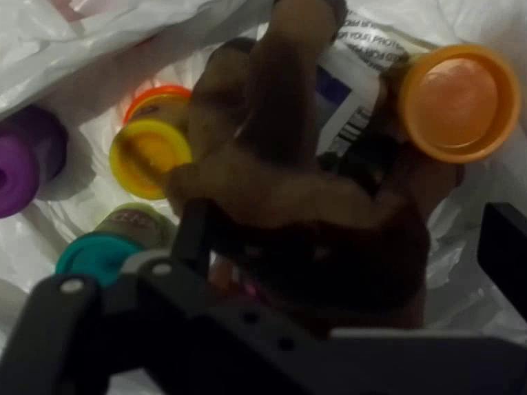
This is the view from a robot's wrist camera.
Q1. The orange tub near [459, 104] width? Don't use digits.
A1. five centimetres

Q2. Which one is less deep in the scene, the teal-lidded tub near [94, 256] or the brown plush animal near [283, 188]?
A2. the brown plush animal

